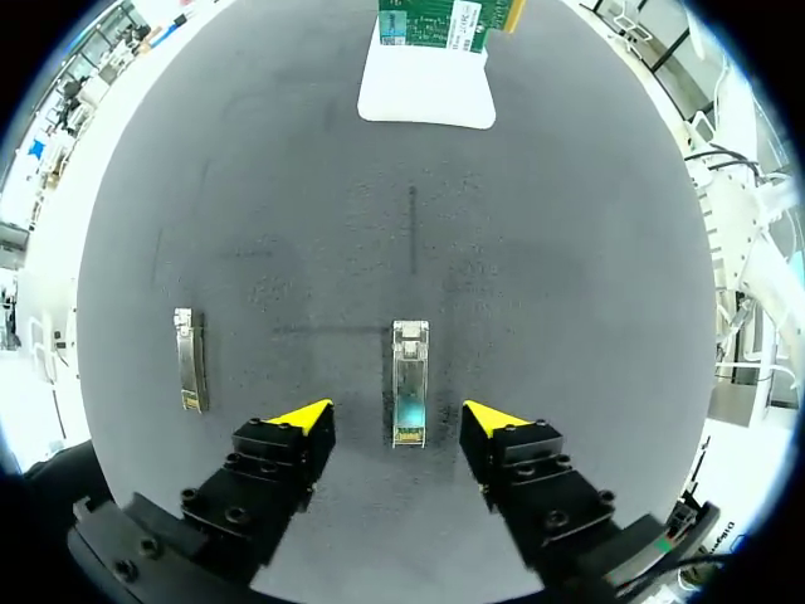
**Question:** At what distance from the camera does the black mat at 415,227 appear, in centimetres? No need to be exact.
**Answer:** The camera is 12cm from the black mat at 415,227.

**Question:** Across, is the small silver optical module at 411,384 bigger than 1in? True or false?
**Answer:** false

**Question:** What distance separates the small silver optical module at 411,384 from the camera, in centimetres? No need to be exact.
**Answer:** Estimated at 11cm.

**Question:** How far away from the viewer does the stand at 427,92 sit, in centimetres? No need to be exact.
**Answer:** Maybe 12cm.

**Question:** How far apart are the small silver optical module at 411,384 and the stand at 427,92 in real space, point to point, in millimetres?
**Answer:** About 162mm, straight-line.

